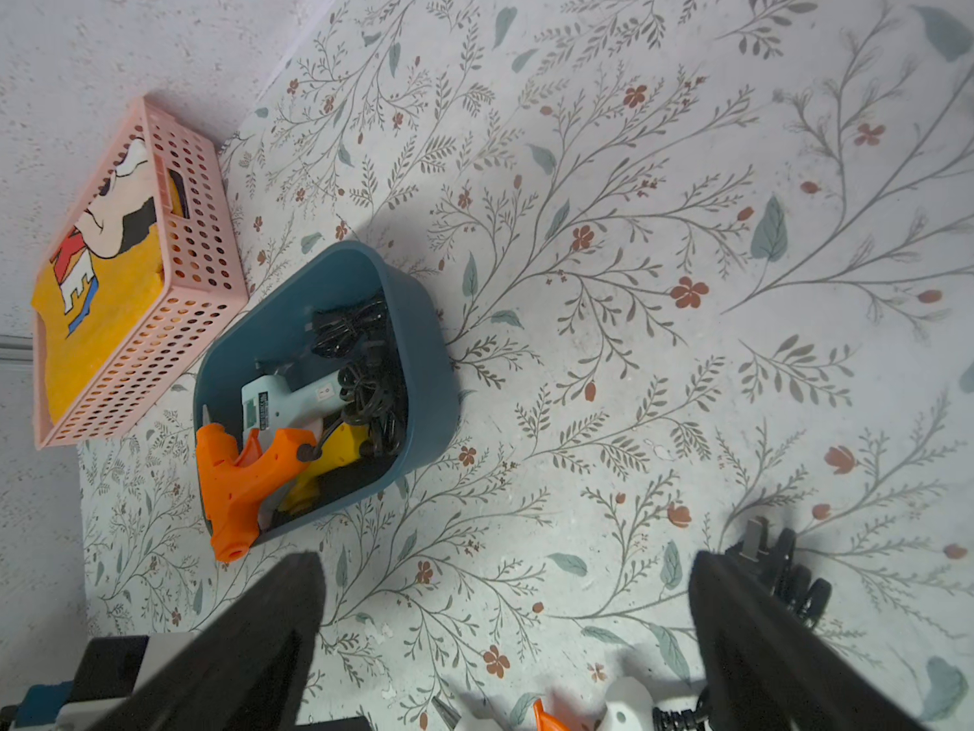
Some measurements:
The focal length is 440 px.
Tell me the gap between the fingertips and the teal storage box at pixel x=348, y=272. I need it in centimetres.
Answer: My estimate: 29.4 cm.
